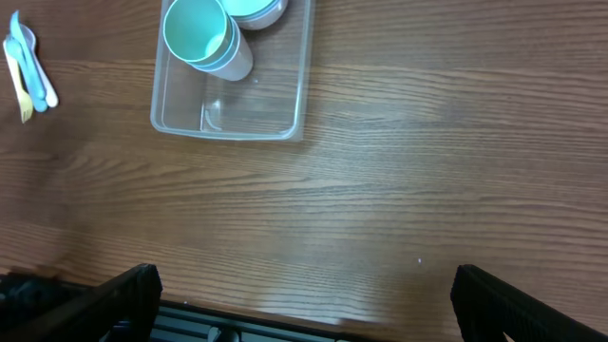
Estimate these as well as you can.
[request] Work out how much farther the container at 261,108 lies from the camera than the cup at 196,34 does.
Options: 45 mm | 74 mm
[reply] 74 mm
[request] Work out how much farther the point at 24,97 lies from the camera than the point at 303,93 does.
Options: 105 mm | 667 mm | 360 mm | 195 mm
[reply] 105 mm
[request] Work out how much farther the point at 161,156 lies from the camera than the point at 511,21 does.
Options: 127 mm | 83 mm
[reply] 83 mm
